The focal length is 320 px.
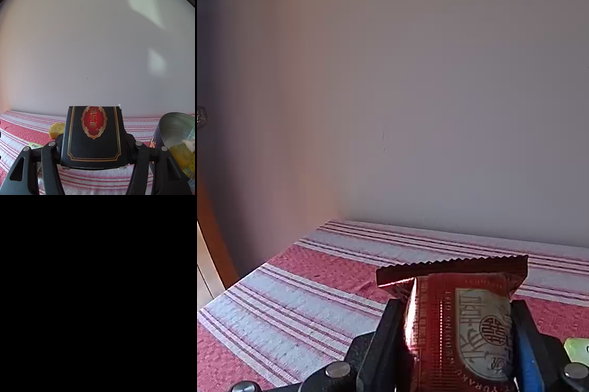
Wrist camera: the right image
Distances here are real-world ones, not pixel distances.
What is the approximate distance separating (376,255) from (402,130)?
0.154 m

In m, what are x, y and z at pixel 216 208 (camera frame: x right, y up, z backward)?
(-0.493, -0.022, -0.799)

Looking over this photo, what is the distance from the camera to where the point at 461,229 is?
39.4 cm

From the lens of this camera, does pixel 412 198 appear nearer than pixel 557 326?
No

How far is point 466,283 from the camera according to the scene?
10.2 cm

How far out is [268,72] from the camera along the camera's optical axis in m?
0.499

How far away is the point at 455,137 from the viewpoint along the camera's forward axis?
360mm

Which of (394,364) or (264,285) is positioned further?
(264,285)

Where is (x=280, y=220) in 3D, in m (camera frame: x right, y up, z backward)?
(-0.225, -0.044, -0.615)

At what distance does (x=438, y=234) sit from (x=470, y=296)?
294 mm

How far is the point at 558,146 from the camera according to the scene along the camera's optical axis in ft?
0.971

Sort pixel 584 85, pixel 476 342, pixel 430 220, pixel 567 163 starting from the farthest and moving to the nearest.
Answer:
pixel 430 220 → pixel 567 163 → pixel 584 85 → pixel 476 342

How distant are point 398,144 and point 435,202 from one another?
0.284ft

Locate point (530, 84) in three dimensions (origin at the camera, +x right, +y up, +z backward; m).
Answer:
(0.133, 0.116, -0.292)

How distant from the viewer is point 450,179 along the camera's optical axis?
38.0 centimetres

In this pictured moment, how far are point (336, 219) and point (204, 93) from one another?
1.545ft

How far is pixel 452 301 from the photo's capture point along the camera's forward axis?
0.097m

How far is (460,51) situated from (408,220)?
9.01 inches

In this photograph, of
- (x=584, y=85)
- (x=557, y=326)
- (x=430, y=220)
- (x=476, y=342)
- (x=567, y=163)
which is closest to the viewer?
(x=476, y=342)

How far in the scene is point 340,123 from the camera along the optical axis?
17.57 inches

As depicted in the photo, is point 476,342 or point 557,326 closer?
point 476,342

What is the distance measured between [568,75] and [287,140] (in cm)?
42.8

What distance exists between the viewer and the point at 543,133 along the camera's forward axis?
30.0 centimetres
